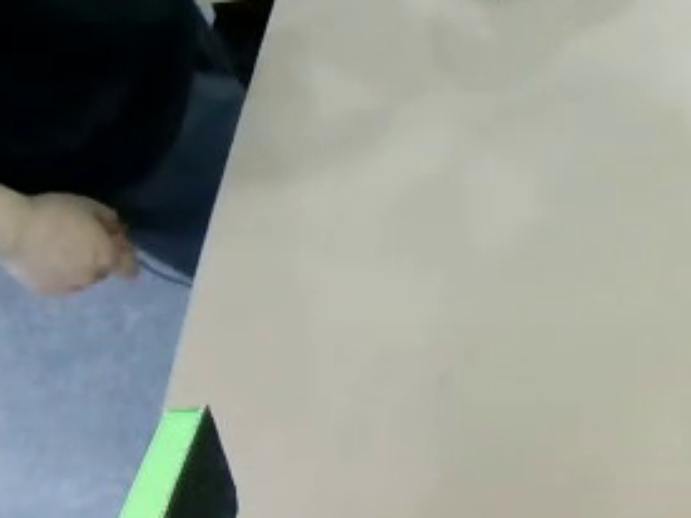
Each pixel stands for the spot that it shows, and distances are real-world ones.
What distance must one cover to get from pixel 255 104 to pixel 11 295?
136.0cm

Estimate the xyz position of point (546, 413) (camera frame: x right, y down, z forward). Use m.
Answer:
(0.103, 0.082, 0.466)

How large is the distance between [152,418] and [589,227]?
4.032 feet

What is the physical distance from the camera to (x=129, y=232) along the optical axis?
0.828m

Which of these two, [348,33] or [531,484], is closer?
[531,484]

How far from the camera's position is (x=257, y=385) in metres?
0.520

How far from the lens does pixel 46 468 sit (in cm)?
160.7

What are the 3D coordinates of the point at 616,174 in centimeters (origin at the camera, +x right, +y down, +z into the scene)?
(15.7, -4.8, 51.4)

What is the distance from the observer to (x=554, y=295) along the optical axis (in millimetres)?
493

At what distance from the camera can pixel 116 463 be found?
1.574 m

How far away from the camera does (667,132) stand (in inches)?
20.40

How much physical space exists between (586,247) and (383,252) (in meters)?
0.118

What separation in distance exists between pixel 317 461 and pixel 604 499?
0.501 ft

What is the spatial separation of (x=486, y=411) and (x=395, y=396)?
0.165 ft

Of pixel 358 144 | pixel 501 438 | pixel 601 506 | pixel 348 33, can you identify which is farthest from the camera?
pixel 348 33

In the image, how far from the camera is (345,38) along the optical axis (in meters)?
0.618

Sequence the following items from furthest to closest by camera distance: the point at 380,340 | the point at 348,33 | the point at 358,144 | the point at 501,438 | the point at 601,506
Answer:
the point at 348,33, the point at 358,144, the point at 380,340, the point at 501,438, the point at 601,506

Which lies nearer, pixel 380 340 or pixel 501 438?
pixel 501 438

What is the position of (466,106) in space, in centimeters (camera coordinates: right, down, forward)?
(7.5, -9.5, 56.5)

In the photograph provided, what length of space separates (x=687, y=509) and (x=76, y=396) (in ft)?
4.628

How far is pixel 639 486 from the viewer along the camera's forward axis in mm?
436

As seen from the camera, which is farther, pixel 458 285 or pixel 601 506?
pixel 458 285

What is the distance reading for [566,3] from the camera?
580mm
